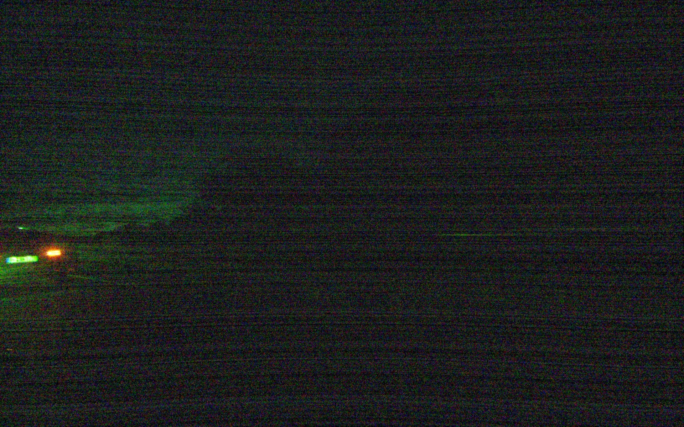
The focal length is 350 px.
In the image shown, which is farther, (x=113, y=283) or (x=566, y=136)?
(x=566, y=136)

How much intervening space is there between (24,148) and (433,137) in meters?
44.7

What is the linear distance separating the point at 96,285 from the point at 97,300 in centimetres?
199

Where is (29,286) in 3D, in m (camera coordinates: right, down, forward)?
(-7.67, 1.57, 8.56)

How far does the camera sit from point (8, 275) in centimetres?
686

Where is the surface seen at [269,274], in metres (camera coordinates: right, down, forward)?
(-1.53, 1.08, 7.28)

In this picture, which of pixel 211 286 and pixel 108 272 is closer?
pixel 211 286

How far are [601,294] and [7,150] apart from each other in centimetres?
5398

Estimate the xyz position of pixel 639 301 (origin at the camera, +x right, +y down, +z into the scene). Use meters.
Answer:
(6.39, 1.68, 7.52)

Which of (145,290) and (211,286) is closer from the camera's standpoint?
(145,290)

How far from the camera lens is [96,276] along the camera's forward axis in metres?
10.1

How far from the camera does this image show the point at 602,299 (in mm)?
7588

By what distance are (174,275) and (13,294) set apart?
3.45m

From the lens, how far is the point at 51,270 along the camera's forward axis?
6.47 m

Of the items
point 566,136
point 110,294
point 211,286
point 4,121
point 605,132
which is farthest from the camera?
point 4,121

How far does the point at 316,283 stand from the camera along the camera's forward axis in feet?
21.5

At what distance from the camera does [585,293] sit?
825 cm

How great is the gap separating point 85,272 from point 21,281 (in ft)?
14.3

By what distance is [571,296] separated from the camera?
303 inches

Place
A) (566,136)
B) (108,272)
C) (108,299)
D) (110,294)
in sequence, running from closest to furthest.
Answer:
(108,299) → (110,294) → (108,272) → (566,136)

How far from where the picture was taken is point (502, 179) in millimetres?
34495

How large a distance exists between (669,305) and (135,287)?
1170 centimetres

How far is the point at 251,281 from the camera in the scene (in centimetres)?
799
